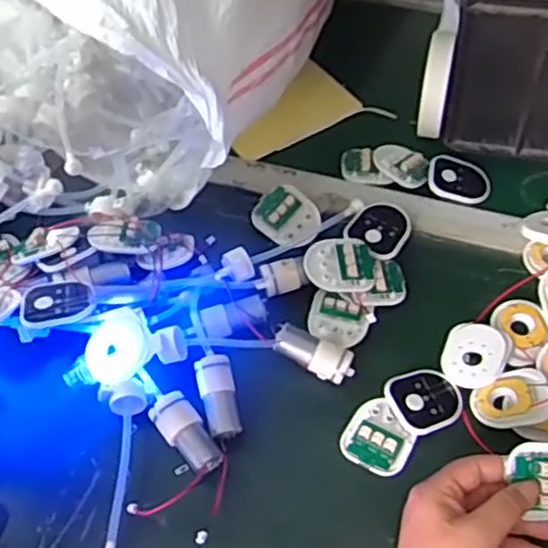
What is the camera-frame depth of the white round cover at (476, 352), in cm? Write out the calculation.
Edges: (440, 354), (510, 354)
Actual span across the line of sight ≈ 5.5 cm
Apparent span = 510 - 440 = 70 px
Focal length ≈ 700 px
Depth = focal length * actual span / apparent span = 700 * 5.5 / 70 = 55.0 cm
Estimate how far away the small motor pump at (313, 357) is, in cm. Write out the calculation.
Edges: (274, 338), (354, 372)
Actual span across the line of sight ≈ 6.7 cm
Apparent span = sqrt((354 - 274)^2 + (372 - 338)^2) = 87 px
Depth = focal length * actual span / apparent span = 700 * 6.7 / 87 = 53.9 cm
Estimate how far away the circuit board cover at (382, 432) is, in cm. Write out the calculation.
Edges: (386, 399), (349, 461)
Actual span across the line of sight ≈ 5.4 cm
Apparent span = sqrt((386 - 349)^2 + (461 - 399)^2) = 72 px
Depth = focal length * actual span / apparent span = 700 * 5.4 / 72 = 52.5 cm
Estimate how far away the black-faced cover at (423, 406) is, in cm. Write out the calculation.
Edges: (397, 417), (457, 387)
Actual span across the line of sight ≈ 5.1 cm
Apparent span = sqrt((457 - 397)^2 + (417 - 387)^2) = 67 px
Depth = focal length * actual span / apparent span = 700 * 5.1 / 67 = 53.3 cm
